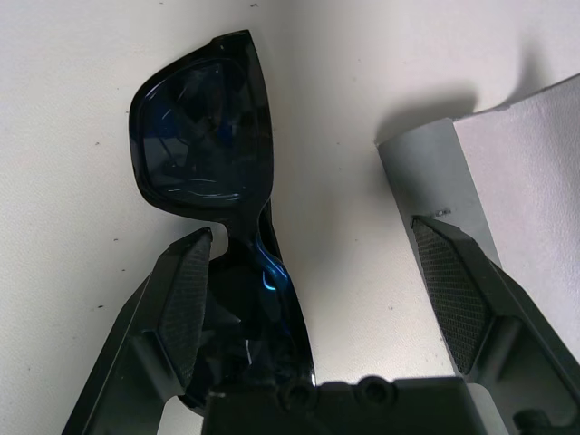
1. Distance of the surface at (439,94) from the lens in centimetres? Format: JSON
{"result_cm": 17.4}
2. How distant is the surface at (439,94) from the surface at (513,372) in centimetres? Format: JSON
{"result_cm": 13.8}
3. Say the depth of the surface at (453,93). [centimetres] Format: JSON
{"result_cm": 17.6}
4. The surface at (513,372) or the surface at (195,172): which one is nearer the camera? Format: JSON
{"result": "surface at (513,372)"}
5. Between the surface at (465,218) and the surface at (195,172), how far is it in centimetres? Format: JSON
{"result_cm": 10.8}
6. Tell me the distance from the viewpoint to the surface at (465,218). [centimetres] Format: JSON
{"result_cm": 14.2}
